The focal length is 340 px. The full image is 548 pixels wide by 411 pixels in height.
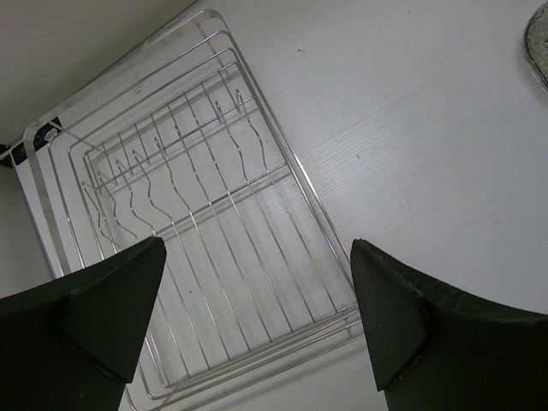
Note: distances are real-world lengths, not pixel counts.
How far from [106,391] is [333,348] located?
1.172ft

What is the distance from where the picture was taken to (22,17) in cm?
43.5

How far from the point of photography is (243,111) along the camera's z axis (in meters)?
0.485

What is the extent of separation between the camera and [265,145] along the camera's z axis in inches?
18.51

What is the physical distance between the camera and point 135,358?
0.397ft

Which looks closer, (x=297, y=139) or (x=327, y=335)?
(x=327, y=335)

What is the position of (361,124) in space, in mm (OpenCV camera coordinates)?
(124, -111, 442)

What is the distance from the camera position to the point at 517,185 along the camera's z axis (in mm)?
388

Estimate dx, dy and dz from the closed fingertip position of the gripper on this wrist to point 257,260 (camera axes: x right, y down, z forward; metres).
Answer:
(-0.008, 0.053, 0.301)

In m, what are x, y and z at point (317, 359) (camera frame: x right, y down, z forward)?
(0.062, 0.186, 0.415)

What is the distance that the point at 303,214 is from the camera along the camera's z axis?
445mm

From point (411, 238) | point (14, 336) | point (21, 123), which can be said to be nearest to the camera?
point (14, 336)

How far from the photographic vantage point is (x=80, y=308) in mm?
86

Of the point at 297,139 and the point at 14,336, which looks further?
the point at 297,139

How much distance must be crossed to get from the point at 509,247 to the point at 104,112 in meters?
0.601

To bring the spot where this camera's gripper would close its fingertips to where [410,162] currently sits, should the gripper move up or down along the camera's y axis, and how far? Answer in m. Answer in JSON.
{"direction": "up", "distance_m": 0.075}

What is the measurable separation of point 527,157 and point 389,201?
164mm

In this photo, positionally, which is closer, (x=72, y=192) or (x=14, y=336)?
(x=14, y=336)

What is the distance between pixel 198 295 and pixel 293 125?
0.269m

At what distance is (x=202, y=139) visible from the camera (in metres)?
0.494

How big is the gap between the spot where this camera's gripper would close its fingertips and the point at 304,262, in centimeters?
29.6

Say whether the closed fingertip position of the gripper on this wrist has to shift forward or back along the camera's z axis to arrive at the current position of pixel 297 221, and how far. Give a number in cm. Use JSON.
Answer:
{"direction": "forward", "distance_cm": 29.6}

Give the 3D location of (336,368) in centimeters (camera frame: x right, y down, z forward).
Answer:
(8.4, 19.5, 40.8)

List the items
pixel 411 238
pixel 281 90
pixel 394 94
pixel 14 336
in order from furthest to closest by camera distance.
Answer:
pixel 281 90 > pixel 394 94 > pixel 411 238 > pixel 14 336

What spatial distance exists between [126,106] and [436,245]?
19.42 inches

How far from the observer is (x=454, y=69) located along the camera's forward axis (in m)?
0.423

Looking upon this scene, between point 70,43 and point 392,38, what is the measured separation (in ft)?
1.527
